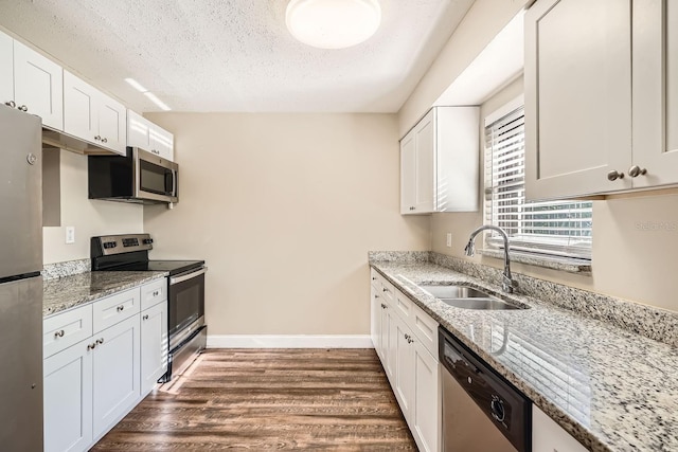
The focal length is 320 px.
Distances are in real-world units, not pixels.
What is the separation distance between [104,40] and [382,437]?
293 cm

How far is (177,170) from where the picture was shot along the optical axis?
315 cm

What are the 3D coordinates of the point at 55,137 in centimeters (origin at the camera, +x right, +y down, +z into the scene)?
(-173, -54, 198)

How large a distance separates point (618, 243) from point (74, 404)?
2552mm

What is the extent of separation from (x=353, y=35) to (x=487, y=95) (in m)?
1.08

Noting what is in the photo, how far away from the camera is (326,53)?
2119 mm

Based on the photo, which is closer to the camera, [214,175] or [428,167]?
[428,167]

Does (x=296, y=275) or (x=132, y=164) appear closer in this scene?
(x=132, y=164)

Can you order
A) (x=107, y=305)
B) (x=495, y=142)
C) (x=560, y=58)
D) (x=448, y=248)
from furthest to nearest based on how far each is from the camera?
(x=448, y=248)
(x=495, y=142)
(x=107, y=305)
(x=560, y=58)

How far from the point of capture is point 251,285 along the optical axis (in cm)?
326

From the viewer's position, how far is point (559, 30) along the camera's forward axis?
109cm

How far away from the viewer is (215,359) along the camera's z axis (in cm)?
298

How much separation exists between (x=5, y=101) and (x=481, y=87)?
251 cm

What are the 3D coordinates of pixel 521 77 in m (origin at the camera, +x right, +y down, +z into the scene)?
(1.06, -0.86, 1.88)

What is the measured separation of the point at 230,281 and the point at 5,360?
2.10 metres

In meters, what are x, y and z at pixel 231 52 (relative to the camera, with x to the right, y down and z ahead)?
(-0.70, -1.13, 2.11)

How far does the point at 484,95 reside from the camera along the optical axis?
2.16 metres

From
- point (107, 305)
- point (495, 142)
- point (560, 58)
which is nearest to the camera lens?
point (560, 58)

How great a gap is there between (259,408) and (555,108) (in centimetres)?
237

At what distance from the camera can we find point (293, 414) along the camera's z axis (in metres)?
2.15

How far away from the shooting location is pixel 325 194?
3264 millimetres

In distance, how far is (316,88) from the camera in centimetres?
267
